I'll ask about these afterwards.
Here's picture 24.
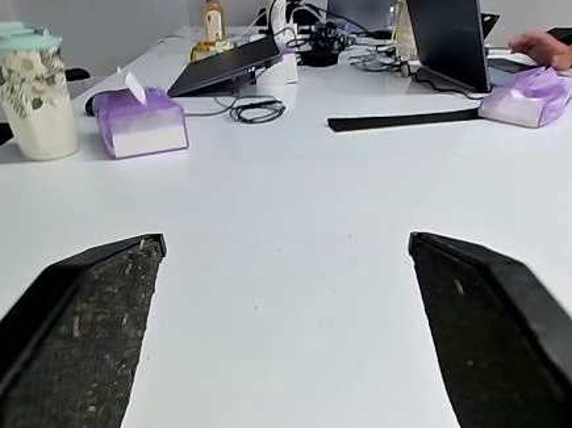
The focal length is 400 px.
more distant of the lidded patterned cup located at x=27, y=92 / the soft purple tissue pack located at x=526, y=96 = The soft purple tissue pack.
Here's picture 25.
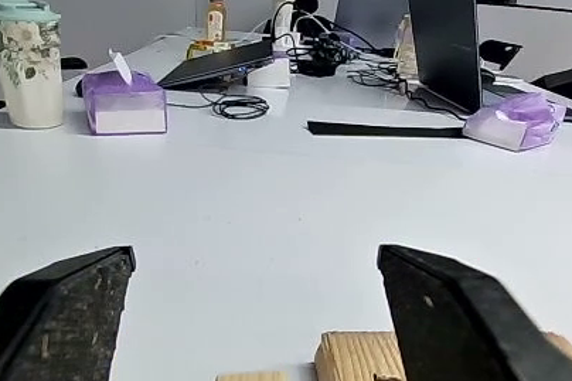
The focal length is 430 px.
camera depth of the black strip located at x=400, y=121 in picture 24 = 25.4in.
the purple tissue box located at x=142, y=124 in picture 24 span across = 4.1in.
